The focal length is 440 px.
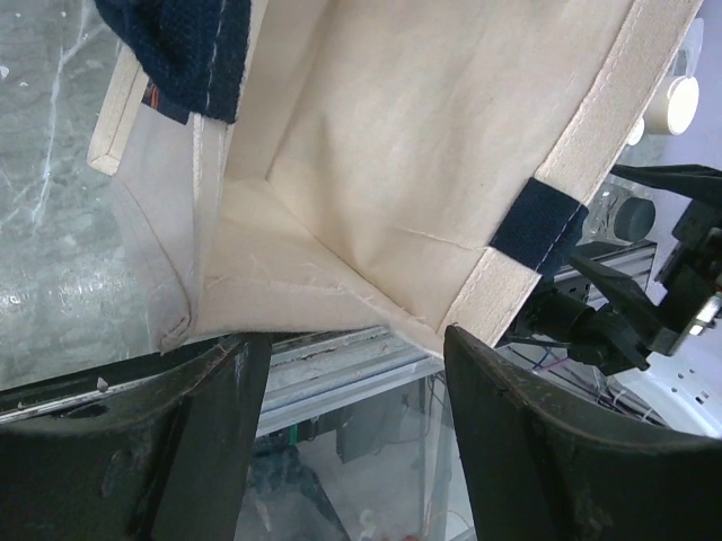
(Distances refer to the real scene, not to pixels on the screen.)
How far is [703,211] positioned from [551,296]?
0.872 feet

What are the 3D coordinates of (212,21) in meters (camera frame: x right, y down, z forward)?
(-0.032, -0.055, 0.096)

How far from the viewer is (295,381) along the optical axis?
17.64 inches

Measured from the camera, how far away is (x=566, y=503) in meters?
0.07

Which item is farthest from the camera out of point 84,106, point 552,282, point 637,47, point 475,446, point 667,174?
point 552,282

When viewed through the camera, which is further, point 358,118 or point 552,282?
point 552,282

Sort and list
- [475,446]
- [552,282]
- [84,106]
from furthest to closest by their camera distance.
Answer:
[552,282] → [84,106] → [475,446]

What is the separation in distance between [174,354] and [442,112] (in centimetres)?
29.3

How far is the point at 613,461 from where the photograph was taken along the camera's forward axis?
0.06 meters

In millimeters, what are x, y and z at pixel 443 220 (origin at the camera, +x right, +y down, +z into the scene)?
(44, -28, 232)

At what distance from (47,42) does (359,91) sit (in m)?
0.19

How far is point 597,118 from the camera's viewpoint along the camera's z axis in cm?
19.8

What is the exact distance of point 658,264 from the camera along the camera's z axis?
0.76 meters

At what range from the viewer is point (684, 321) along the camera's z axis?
12.71 inches

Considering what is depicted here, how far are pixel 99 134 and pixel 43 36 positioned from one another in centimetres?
6.0

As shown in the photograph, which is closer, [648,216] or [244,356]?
[244,356]

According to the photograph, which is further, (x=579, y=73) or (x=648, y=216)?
(x=648, y=216)

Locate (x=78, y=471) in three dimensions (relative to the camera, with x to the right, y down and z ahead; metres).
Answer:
(-0.034, 0.024, 0.053)

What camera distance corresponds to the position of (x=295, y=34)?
0.33m

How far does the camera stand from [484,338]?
20.3cm

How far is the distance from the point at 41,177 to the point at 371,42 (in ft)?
0.77

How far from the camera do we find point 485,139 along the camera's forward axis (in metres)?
0.23

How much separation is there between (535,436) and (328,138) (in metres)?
0.26
